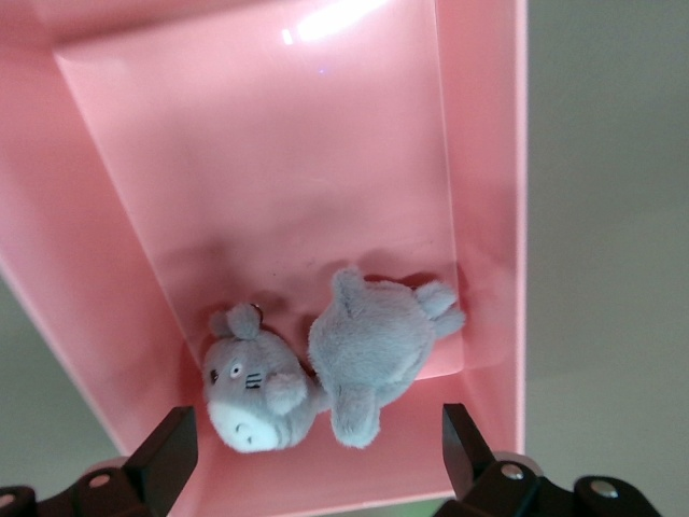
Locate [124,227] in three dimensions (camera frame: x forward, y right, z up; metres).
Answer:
(0.284, -0.153, 0.022)

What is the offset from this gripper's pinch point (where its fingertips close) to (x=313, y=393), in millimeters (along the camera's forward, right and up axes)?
(143, -14, -39)

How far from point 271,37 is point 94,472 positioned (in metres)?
0.224

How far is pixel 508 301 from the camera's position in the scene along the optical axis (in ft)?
0.717

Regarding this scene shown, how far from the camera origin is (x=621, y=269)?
316mm

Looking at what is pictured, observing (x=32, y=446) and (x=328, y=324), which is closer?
(x=328, y=324)

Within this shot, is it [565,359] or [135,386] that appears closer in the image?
[135,386]

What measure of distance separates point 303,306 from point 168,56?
0.625 feet

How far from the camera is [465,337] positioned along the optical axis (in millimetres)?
331

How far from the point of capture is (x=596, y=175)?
280mm

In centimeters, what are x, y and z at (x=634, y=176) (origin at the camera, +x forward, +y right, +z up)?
(28.1, 19.6, 5.7)

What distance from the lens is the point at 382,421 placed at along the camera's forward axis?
343 millimetres

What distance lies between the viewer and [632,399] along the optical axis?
382 millimetres

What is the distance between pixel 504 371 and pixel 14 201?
283 millimetres

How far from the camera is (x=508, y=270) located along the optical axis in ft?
0.687

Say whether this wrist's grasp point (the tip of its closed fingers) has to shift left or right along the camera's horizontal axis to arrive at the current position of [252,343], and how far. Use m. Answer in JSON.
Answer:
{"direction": "left", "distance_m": 0.059}

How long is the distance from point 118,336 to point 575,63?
12.99 inches

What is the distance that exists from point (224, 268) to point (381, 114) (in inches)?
6.17

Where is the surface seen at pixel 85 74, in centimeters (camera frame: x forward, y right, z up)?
(24.3, -15.4, 10.9)

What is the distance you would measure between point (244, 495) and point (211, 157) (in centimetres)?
24.6

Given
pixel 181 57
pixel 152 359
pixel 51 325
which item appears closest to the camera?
pixel 51 325

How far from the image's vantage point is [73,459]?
399mm

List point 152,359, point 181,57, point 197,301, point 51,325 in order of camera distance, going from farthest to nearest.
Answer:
point 197,301, point 152,359, point 181,57, point 51,325

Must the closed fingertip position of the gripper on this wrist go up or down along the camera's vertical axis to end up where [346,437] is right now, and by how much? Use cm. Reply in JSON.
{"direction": "down", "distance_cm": 5.3}

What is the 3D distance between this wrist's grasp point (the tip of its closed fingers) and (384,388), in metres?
0.121

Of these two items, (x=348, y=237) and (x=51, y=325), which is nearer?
(x=51, y=325)

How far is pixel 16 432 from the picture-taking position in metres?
0.381
